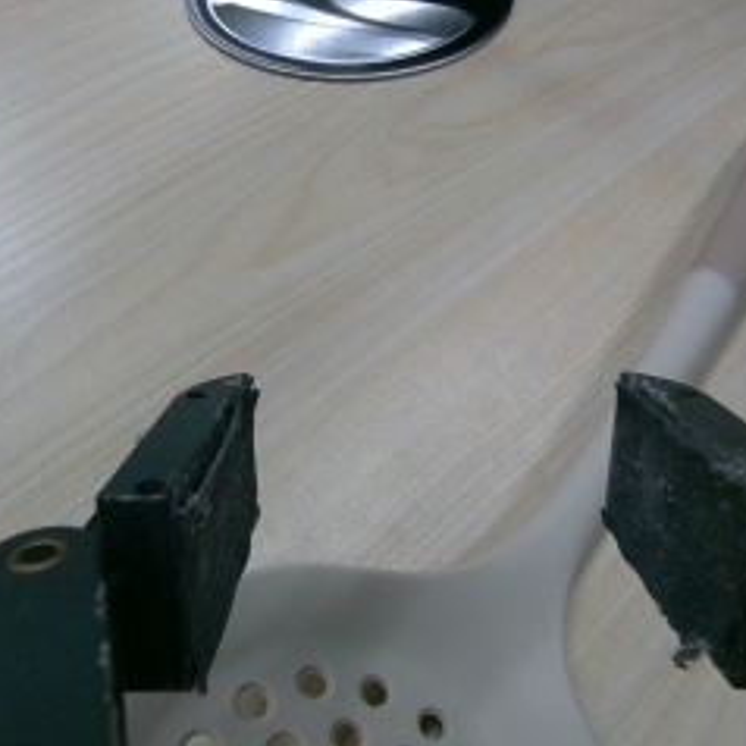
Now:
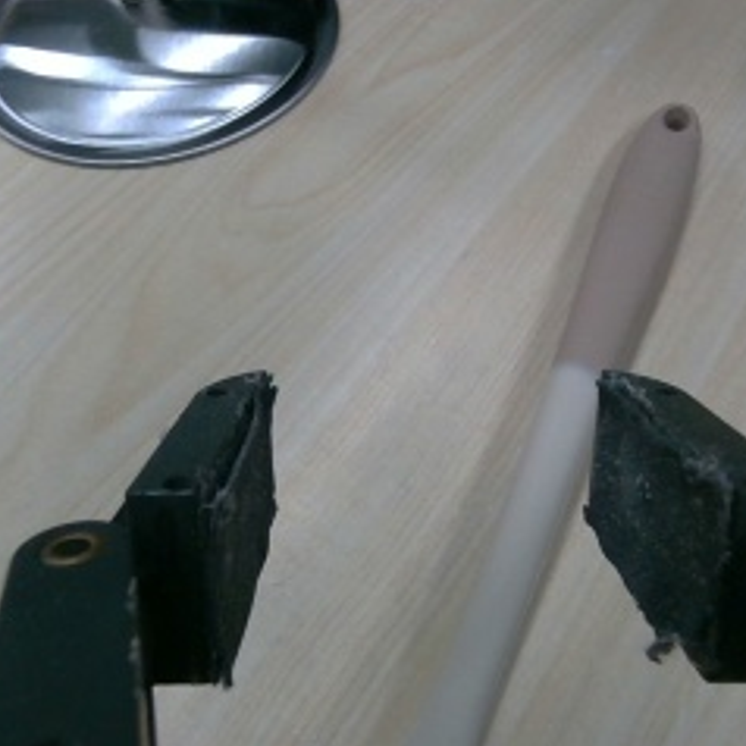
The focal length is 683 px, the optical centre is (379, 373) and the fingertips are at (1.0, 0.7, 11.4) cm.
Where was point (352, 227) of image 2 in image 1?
[506, 153]
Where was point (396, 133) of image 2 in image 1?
[554, 90]
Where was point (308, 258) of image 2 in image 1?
[464, 170]
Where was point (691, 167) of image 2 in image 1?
out of view
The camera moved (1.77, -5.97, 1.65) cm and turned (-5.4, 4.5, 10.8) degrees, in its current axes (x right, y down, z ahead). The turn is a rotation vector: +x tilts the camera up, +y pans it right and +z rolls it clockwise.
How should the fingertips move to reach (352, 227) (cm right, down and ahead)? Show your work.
Same point in image 1: (506, 153)
Lens distortion: small
Without the rotation = (506, 153) rotated by (5.4, -4.5, -10.8) degrees = (405, 67)
Disparity in y = 67 - 227 = -160 px
Pixels from centre = 67 - 373 = -306 px
Depth = (focal length * move down - pixels from centre * move ahead) / disparity = (683 * (-5.97) - (-306) * 1.65) / (-160) = (-4077.51 - (-504.9)) / (-160) = -3572.61 / (-160) = 22.3 cm
Right of the camera = (x - centre x) * depth / focal length = (352 - 379) * 22.3 / 683 = -0.9 cm
Down from the camera = (y - centre y) * depth / focal length = (227 - 373) * 22.3 / 683 = -4.8 cm
From the fingertips = (right, down, depth) - fingertips = (-0.9, -4.8, 22.3) - (1.0, 0.7, 11.4) = (-1.9, -5.5, 10.9) cm
Between the fingers? no
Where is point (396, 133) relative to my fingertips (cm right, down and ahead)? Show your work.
Same point in image 1: (554, 90)
Lens distortion: small
Without the rotation = (554, 90) rotated by (5.4, -4.5, -10.8) degrees = (441, -8)
Disparity in y = -8 - 133 = -141 px
Pixels from centre = -8 - 373 = -381 px
Depth = (focal length * move down - pixels from centre * move ahead) / disparity = (683 * (-5.97) - (-381) * 1.65) / (-141) = (-4077.51 - (-628.65)) / (-141) = -3448.86 / (-141) = 24.5 cm
Right of the camera = (x - centre x) * depth / focal length = (396 - 379) * 24.5 / 683 = 0.6 cm
Down from the camera = (y - centre y) * depth / focal length = (133 - 373) * 24.5 / 683 = -8.6 cm
From the fingertips = (right, down, depth) - fingertips = (0.6, -8.6, 24.5) - (1.0, 0.7, 11.4) = (-0.4, -9.3, 13.1) cm
Between the fingers? no
